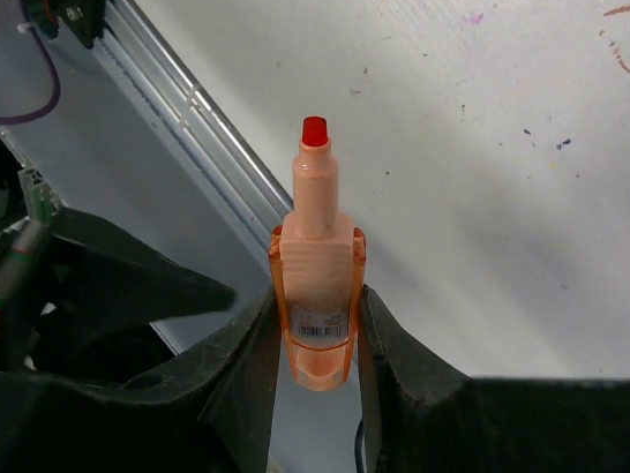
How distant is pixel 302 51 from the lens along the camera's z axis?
0.26 m

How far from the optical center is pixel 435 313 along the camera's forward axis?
0.29 m

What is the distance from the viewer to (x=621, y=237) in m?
0.19

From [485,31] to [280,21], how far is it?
0.391ft

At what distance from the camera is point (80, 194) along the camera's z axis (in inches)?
26.83

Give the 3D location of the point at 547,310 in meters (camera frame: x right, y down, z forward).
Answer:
(0.123, 0.039, 0.233)

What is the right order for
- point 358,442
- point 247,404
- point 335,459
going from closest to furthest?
point 247,404
point 358,442
point 335,459

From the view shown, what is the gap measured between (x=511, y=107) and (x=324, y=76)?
10.6 centimetres

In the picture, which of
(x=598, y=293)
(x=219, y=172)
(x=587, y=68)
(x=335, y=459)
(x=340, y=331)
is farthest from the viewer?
(x=335, y=459)

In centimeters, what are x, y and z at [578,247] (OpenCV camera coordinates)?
(12.2, 0.5, 20.3)

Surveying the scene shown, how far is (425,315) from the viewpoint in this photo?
0.994ft

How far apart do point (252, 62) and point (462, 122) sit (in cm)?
14.5

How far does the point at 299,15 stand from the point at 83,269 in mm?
168

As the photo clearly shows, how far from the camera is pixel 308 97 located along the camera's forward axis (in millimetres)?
270

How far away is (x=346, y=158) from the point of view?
0.28 metres

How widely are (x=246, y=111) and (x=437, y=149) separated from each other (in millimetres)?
148

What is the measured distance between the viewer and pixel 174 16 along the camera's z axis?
1.040ft

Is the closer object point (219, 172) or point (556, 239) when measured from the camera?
point (556, 239)

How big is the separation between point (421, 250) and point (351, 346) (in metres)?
0.14

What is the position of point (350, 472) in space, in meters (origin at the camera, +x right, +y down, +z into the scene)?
(0.044, 0.294, 0.557)

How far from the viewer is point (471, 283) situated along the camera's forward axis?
25.9 centimetres

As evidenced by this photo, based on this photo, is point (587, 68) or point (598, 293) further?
point (598, 293)
